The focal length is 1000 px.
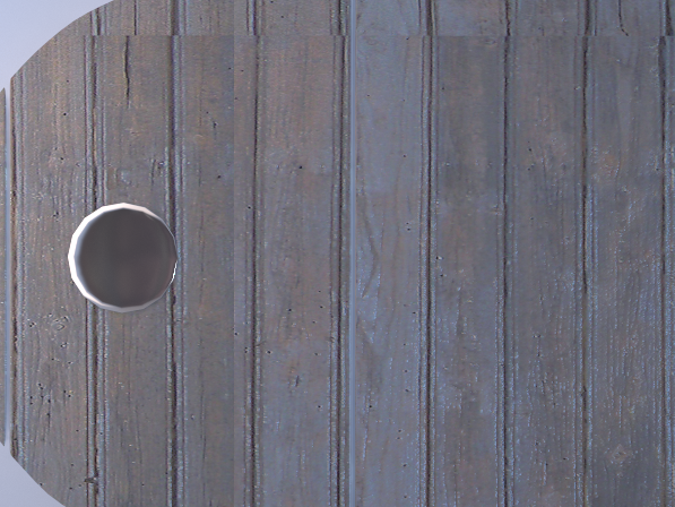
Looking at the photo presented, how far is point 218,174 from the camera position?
1.14 metres

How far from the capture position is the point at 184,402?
3.71 feet

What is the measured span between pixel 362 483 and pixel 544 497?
206 mm

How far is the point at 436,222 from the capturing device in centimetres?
113

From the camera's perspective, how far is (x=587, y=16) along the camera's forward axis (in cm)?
113

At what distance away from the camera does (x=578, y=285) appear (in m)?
1.12

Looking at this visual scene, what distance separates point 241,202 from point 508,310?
1.07 feet

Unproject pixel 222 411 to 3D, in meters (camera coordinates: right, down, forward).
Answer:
(-0.13, 0.18, 1.13)

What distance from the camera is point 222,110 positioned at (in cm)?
114

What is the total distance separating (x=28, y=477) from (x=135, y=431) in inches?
5.1

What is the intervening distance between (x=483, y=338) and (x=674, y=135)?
31 cm

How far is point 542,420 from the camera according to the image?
1119mm

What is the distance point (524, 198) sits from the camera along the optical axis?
113 centimetres

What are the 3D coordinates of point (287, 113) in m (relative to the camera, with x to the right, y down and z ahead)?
(-0.06, -0.16, 1.14)

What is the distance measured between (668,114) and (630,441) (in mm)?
371

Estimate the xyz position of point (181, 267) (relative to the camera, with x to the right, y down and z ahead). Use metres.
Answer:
(-0.18, 0.02, 1.13)

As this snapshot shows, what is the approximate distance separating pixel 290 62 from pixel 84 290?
0.34 metres

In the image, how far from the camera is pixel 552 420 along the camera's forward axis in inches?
44.0
